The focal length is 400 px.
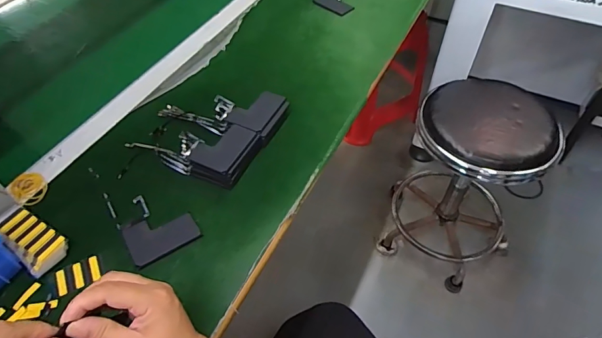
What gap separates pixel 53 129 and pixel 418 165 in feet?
3.990

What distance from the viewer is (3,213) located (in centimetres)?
46.4

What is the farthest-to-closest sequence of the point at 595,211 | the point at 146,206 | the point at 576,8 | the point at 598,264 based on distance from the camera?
the point at 595,211, the point at 598,264, the point at 576,8, the point at 146,206

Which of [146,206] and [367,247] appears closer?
[146,206]

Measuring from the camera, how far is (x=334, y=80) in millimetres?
619

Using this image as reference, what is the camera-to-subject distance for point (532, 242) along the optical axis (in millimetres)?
1252

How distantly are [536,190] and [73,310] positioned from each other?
148.3 centimetres

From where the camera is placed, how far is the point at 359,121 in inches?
59.57

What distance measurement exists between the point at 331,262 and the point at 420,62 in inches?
31.28

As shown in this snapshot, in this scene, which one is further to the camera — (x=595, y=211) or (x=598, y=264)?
(x=595, y=211)

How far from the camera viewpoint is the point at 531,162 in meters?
0.853

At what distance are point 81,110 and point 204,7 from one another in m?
0.399

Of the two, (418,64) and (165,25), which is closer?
(165,25)

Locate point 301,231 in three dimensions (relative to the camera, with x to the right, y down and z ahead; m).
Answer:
(0.001, 0.205, 1.306)

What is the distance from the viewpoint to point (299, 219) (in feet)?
4.332

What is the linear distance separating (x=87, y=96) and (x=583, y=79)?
168.0 centimetres

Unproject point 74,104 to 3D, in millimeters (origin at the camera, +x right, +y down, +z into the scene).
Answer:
(-373, -106, 649)

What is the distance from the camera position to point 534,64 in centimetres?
158.0

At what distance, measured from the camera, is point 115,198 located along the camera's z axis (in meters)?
0.491

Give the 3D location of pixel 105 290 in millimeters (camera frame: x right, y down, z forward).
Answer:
(-153, 95, 312)

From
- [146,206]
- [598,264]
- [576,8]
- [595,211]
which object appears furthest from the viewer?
[595,211]

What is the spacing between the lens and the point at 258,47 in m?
0.693

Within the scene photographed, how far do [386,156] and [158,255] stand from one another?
1.206m
